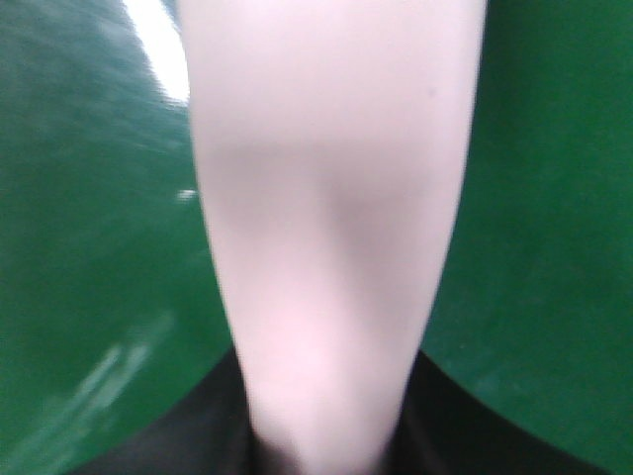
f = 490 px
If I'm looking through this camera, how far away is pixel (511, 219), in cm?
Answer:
15.6 cm
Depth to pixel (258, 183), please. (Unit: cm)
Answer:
7.6 cm
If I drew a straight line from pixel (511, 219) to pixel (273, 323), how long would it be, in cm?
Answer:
10.4 cm
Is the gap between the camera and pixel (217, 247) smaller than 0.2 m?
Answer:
yep
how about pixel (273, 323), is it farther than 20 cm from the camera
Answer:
nope
